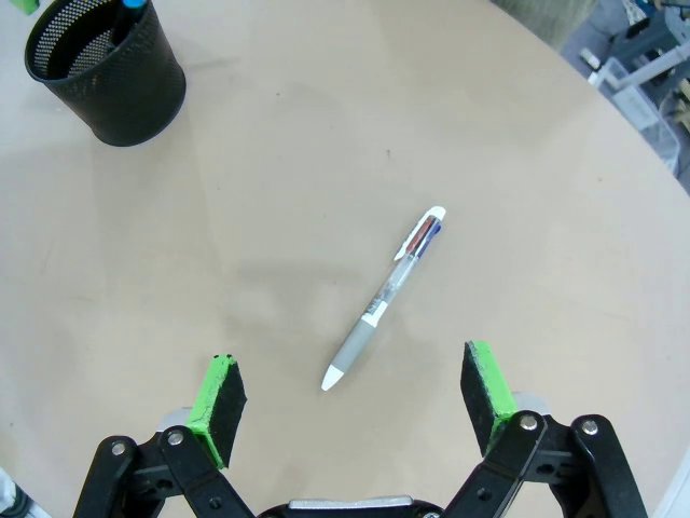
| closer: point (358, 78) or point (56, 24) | point (56, 24) |
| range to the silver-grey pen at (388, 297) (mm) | 244 |
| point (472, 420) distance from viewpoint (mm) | 113 |
